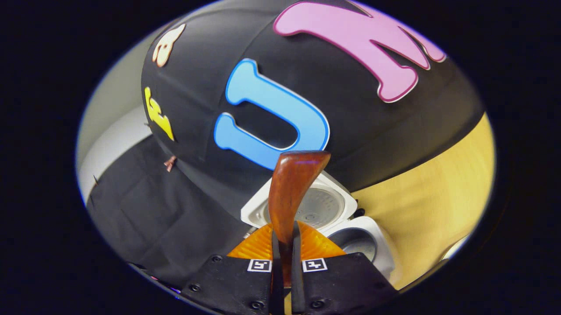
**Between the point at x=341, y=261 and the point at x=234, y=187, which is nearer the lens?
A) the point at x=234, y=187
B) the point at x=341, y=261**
B

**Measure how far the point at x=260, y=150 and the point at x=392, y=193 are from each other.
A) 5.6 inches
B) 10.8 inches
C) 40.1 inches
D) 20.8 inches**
D

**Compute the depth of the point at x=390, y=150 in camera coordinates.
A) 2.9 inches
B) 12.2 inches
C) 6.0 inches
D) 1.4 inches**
B

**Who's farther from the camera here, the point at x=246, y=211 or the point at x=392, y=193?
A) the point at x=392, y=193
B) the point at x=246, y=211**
A

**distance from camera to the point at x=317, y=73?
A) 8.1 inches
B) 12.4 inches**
A

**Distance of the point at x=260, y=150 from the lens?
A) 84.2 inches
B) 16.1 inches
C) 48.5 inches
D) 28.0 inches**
B

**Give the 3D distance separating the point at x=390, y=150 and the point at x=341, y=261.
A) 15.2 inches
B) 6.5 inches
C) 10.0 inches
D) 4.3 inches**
A

